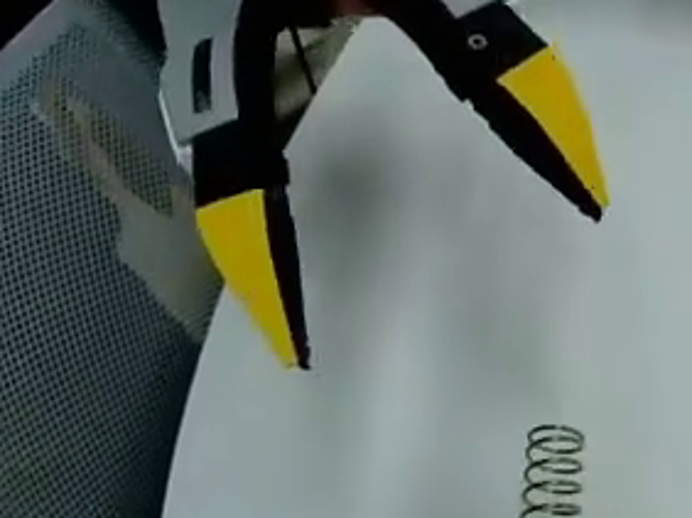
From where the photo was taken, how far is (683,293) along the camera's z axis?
194mm

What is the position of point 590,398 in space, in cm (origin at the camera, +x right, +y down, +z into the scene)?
(9.6, 5.5, 18.4)

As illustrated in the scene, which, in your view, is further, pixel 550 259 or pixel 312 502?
pixel 550 259

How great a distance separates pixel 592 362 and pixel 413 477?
0.289 feet

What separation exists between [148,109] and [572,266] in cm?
23.2

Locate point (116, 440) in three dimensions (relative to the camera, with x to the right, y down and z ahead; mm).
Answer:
(-123, 81, 237)

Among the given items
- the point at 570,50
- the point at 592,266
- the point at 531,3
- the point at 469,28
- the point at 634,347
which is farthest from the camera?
the point at 531,3

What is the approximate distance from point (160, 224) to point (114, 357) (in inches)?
2.78

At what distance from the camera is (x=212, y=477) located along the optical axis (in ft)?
0.719

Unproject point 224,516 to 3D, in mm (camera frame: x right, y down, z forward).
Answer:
(-61, 107, 207)

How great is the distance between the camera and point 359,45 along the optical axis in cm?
36.4

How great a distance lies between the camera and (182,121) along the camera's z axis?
146 millimetres

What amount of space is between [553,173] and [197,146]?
0.333 feet

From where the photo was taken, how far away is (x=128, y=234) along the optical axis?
0.835ft

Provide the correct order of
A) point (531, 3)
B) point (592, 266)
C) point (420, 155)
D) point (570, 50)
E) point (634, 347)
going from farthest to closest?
point (531, 3), point (570, 50), point (420, 155), point (592, 266), point (634, 347)

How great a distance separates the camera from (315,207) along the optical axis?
28.2 centimetres

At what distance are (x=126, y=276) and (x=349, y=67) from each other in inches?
7.90

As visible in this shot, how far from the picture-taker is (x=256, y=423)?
0.226 m

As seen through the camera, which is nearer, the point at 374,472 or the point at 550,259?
the point at 374,472

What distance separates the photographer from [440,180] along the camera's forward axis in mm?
268

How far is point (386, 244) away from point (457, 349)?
2.64 inches

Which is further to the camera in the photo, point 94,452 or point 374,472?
point 94,452

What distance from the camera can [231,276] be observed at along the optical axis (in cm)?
13.8
